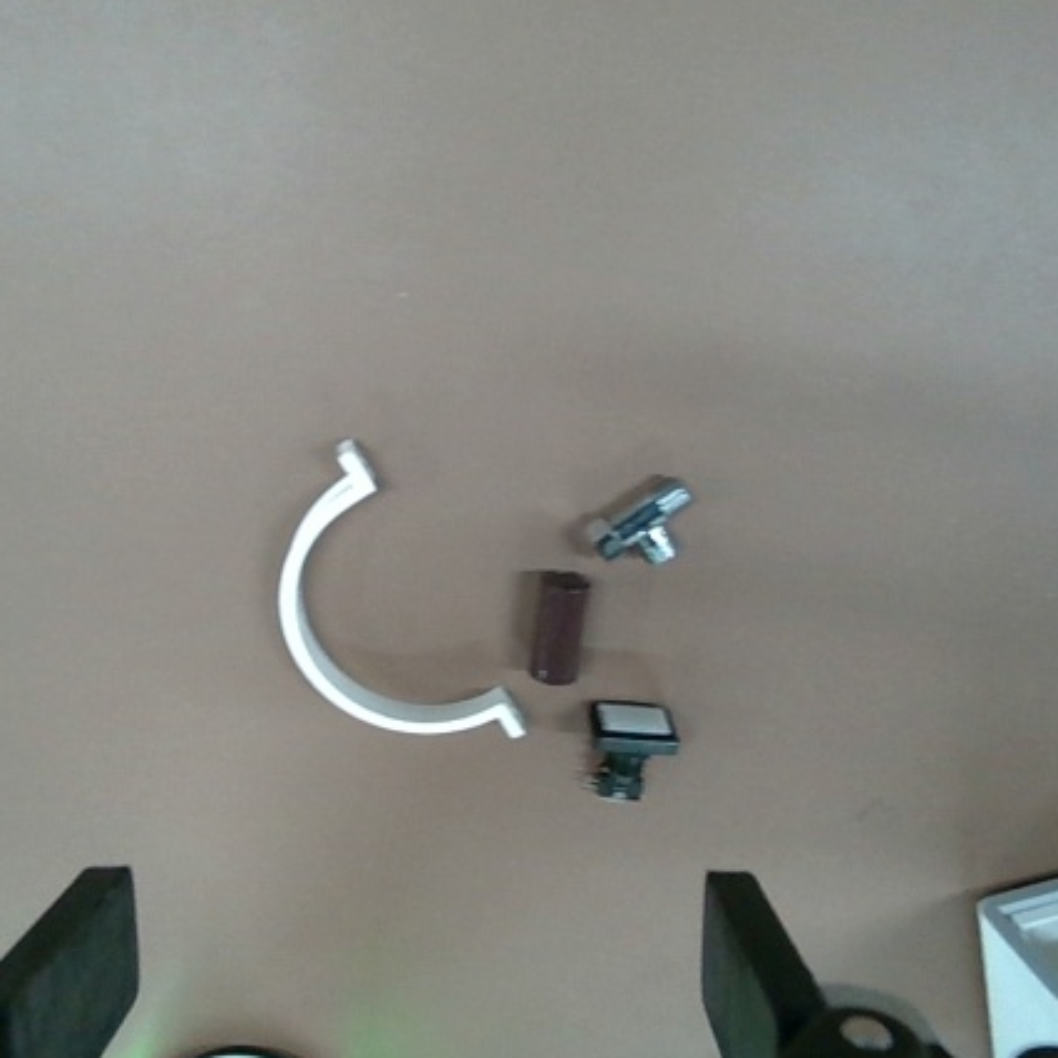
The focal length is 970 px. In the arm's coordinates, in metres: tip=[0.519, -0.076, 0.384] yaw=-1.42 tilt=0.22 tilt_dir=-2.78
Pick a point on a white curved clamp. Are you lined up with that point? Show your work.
White curved clamp: pixel (391, 714)
Spot straight below the gripper: (426, 462)
Offset right in the picture ≈ -0.027 m
Offset up in the picture ≈ -0.149 m
Picture right, in the arm's axes = (cos(yaw), sin(yaw)) = (cos(-1.42), sin(-1.42)) = (0.150, -0.989)
Picture up, in the arm's axes = (-sin(yaw), cos(yaw)) = (0.989, 0.150)
Move = offset right · picture right + offset up · picture up = -0.027 · (0.150, -0.989) + (-0.149) · (0.989, 0.150) = (-0.151, 0.004) m
Goal = tip + move = (0.519, -0.076) + (-0.151, 0.004) = (0.368, -0.072) m
Distance to move = √((-0.151)² + 0.004²) = 0.151 m
Lined up (within 0.02 m)? 0.151 ≥ 0.02, so no
